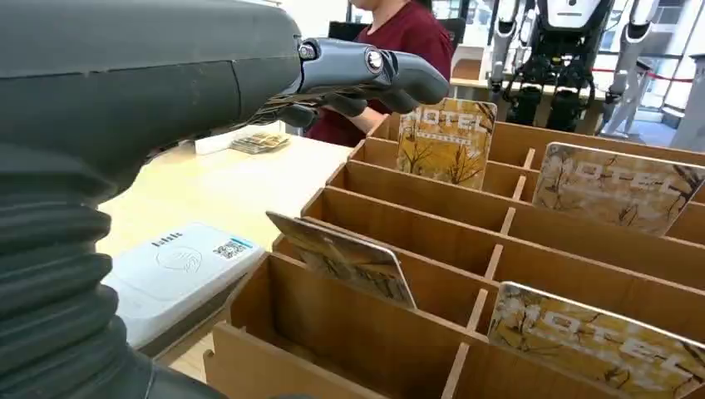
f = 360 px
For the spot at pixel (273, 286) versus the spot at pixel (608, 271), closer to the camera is the spot at pixel (608, 271).
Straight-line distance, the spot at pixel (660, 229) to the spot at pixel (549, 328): 85 mm.
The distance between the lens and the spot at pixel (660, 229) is 150 mm.
